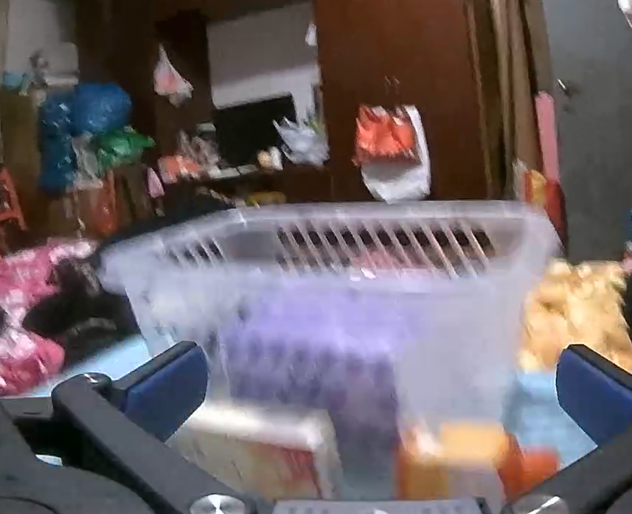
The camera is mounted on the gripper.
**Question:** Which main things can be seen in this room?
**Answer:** Plastic basket, small boxes, plastic bags, wardrobe, dark screen, fabrics, door

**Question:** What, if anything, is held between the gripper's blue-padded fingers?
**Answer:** Nothing; the fingers are open

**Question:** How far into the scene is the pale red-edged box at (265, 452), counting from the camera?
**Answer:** 248 millimetres

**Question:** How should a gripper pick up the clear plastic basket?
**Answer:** Grip it firmly by its rim and keep it level so nothing inside spills out.

